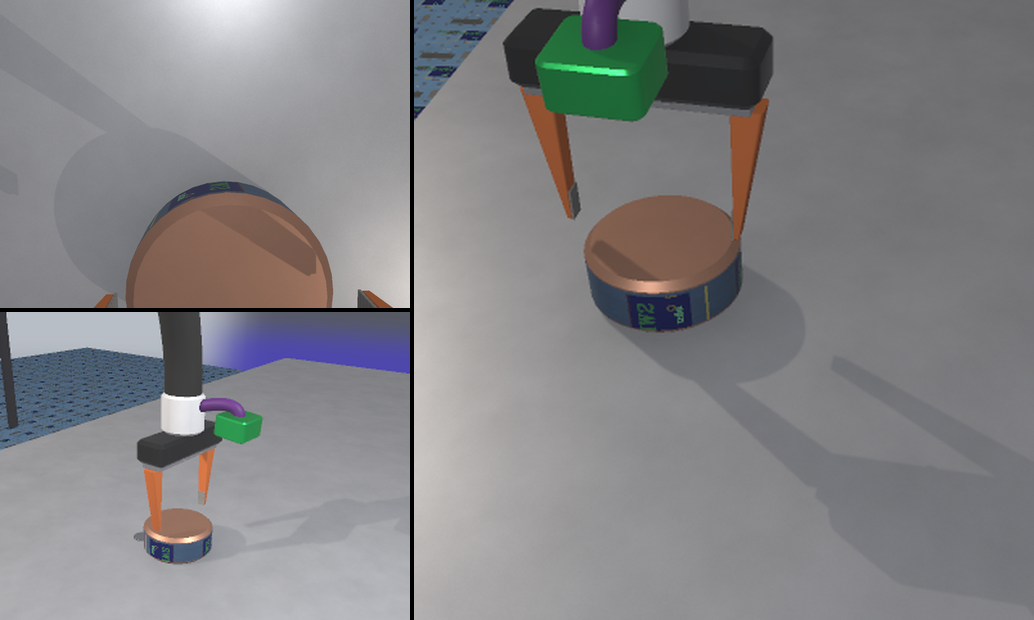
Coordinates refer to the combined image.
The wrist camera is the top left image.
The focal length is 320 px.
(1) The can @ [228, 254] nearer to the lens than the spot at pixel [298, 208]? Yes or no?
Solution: Yes.
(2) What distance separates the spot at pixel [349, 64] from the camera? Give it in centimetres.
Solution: 15.6 cm.
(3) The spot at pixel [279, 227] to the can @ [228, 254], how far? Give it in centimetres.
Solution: 2.3 cm.
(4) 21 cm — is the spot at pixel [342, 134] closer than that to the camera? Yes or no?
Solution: Yes.
